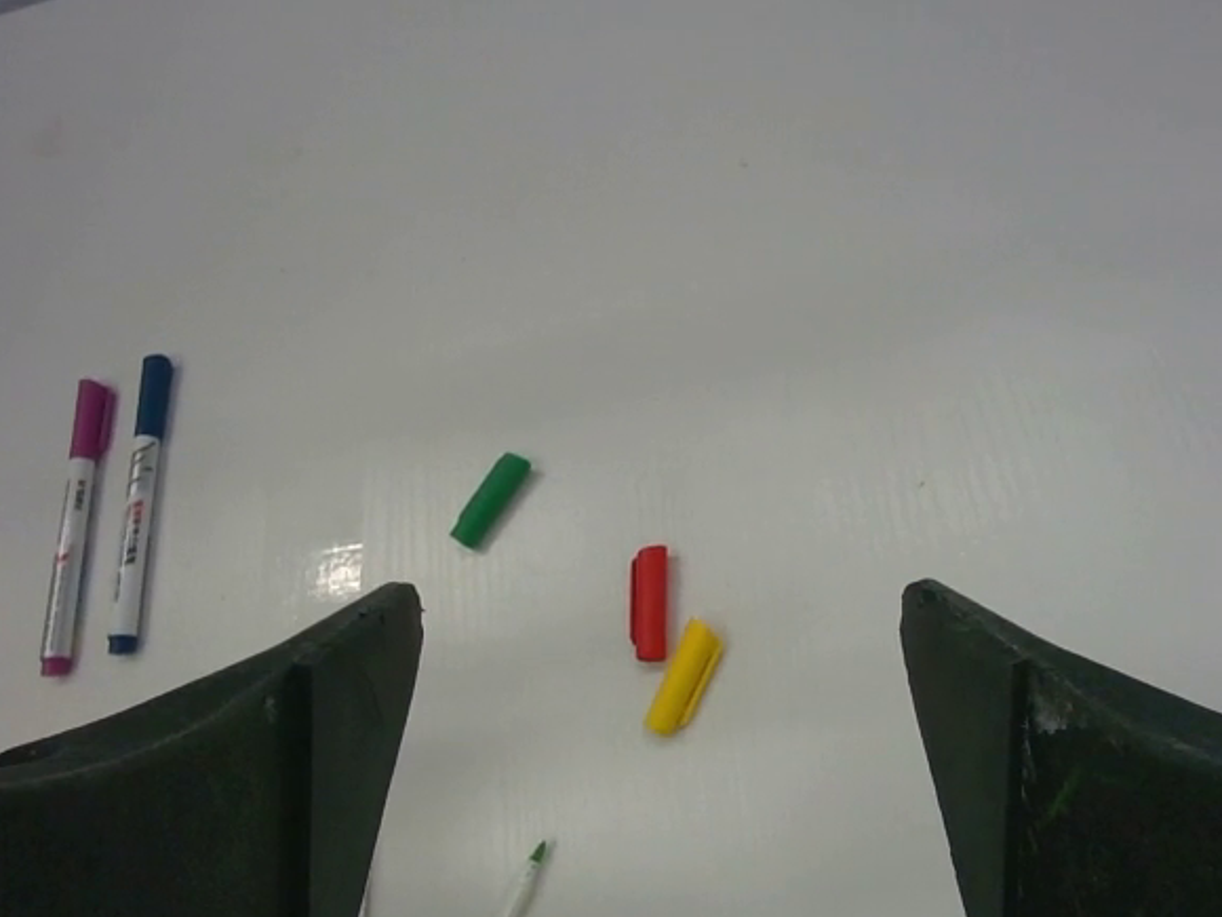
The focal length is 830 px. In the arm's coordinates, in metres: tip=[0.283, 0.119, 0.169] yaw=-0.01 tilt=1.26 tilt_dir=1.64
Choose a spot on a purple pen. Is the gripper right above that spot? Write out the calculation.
Purple pen: pixel (91, 428)
Where the gripper would land: (766, 707)
Error right in the picture ≈ -0.309 m
Error up in the picture ≈ 0.135 m
Picture right, in the arm's axes = (cos(yaw), sin(yaw)) = (cos(-0.01), sin(-0.01)) = (1.000, -0.010)
Picture up, in the arm's axes = (-sin(yaw), cos(yaw)) = (0.010, 1.000)
Move = error right · picture right + error up · picture up = -0.309 · (1.000, -0.010) + 0.135 · (0.010, 1.000) = (-0.308, 0.138) m
New position = tip + move = (0.283, 0.119) + (-0.308, 0.138) = (-0.025, 0.257) m
Distance to move = √((-0.308)² + 0.138²) = 0.338 m
Lined up (within 0.02 m)? 0.338 ≥ 0.02, so no
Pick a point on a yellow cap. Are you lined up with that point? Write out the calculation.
Yellow cap: pixel (673, 711)
Where the gripper would land: (766, 707)
Error right in the picture ≈ -0.032 m
Error up in the picture ≈ -0.001 m
Picture right, in the arm's axes = (cos(yaw), sin(yaw)) = (cos(-0.01), sin(-0.01)) = (1.000, -0.010)
Picture up, in the arm's axes = (-sin(yaw), cos(yaw)) = (0.010, 1.000)
Move = error right · picture right + error up · picture up = -0.032 · (1.000, -0.010) + (-0.001) · (0.010, 1.000) = (-0.032, -0.001) m
New position = tip + move = (0.283, 0.119) + (-0.032, -0.001) = (0.251, 0.118) m
Distance to move = √((-0.032)² + (-0.001)²) = 0.032 m
Lined up (within 0.02 m)? 0.032 ≥ 0.02, so no
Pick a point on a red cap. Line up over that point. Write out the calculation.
Red cap: pixel (654, 559)
Where the gripper would land: (766, 707)
Error right in the picture ≈ -0.039 m
Error up in the picture ≈ 0.054 m
Picture right, in the arm's axes = (cos(yaw), sin(yaw)) = (cos(-0.01), sin(-0.01)) = (1.000, -0.010)
Picture up, in the arm's axes = (-sin(yaw), cos(yaw)) = (0.010, 1.000)
Move = error right · picture right + error up · picture up = -0.039 · (1.000, -0.010) + 0.054 · (0.010, 1.000) = (-0.038, 0.054) m
New position = tip + move = (0.283, 0.119) + (-0.038, 0.054) = (0.245, 0.173) m
Distance to move = √((-0.038)² + 0.054²) = 0.066 m
Already lined up (within 0.02 m)? 0.066 ≥ 0.02, so no
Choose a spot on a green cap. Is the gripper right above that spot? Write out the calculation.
Green cap: pixel (498, 490)
Where the gripper would land: (766, 707)
Error right in the picture ≈ -0.102 m
Error up in the picture ≈ 0.086 m
Picture right, in the arm's axes = (cos(yaw), sin(yaw)) = (cos(-0.01), sin(-0.01)) = (1.000, -0.010)
Picture up, in the arm's axes = (-sin(yaw), cos(yaw)) = (0.010, 1.000)
Move = error right · picture right + error up · picture up = -0.102 · (1.000, -0.010) + 0.086 · (0.010, 1.000) = (-0.101, 0.087) m
New position = tip + move = (0.283, 0.119) + (-0.101, 0.087) = (0.182, 0.206) m
Distance to move = √((-0.101)² + 0.087²) = 0.133 m
Lined up (within 0.02 m)? 0.133 ≥ 0.02, so no
